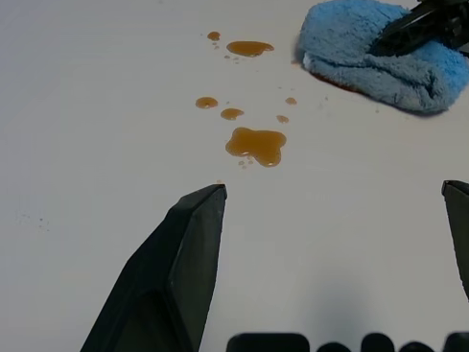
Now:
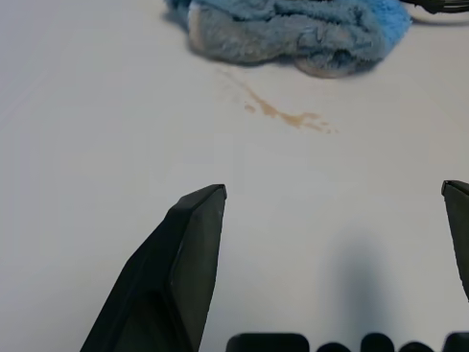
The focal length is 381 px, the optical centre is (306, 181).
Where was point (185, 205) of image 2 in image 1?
on the gripper
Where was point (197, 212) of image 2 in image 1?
on the gripper
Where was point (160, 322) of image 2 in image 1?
on the gripper
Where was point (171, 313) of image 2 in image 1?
on the gripper
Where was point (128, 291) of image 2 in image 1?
on the gripper
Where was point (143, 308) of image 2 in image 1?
on the gripper
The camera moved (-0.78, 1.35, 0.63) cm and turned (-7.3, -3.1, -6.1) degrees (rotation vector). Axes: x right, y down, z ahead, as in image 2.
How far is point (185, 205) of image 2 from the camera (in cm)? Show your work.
Match in image 1: it moves with the camera, so can't triangulate
Depth by eye ≈ 10.2 cm
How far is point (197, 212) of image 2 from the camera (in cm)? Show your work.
Match in image 1: it moves with the camera, so can't triangulate
Depth by eye ≈ 10.1 cm
